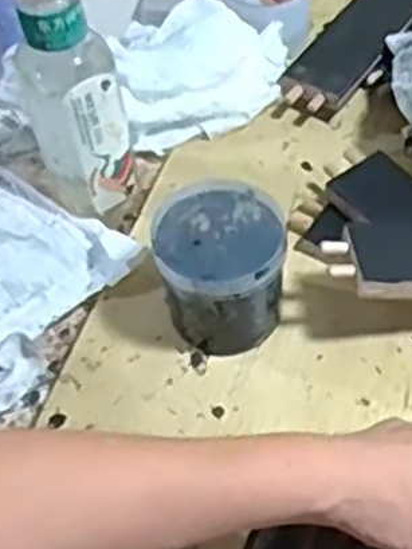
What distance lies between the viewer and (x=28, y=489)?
0.359 meters

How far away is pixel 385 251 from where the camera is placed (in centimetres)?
57.0

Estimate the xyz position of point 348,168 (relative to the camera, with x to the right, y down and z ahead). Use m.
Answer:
(0.108, -0.079, 0.671)

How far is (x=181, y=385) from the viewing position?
23.00 inches

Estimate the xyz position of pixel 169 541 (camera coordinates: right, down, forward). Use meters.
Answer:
(-0.016, 0.117, 0.388)

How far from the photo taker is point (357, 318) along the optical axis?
1.977 feet

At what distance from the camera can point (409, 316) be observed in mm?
600

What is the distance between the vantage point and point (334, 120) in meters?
0.741

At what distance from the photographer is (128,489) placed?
37.5 centimetres

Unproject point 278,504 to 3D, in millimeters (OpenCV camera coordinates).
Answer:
(33, 105, 401)

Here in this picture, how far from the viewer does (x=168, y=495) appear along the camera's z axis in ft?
1.248

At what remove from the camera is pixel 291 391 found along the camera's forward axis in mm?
575
